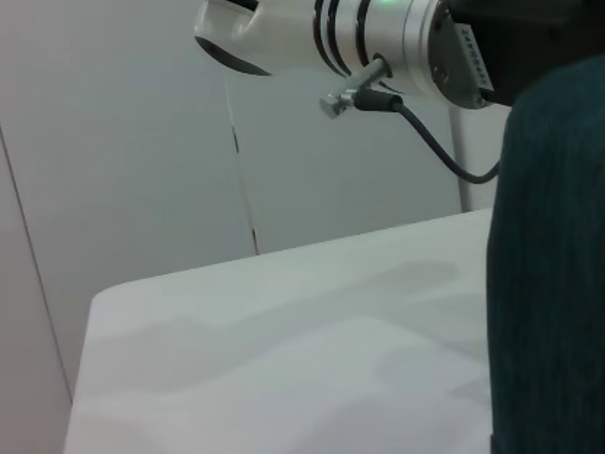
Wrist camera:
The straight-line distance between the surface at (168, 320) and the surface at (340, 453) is 0.230 metres.
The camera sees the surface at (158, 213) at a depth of 1.468 metres.
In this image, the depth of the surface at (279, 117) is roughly 1.426 metres.
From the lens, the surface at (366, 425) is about 0.430 metres away.
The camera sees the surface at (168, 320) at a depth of 0.608 metres.
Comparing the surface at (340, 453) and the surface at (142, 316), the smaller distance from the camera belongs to the surface at (340, 453).
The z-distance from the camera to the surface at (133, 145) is 1.436 metres.
